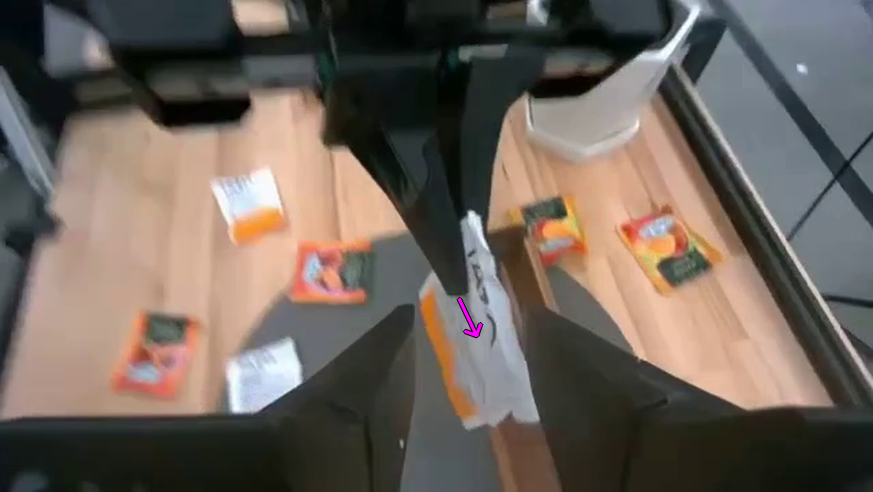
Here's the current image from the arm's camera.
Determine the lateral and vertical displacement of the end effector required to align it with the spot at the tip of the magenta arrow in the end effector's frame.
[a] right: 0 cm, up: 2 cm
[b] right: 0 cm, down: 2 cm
[b]
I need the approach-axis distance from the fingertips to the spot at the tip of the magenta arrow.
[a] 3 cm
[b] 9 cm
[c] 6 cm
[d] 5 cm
[a]
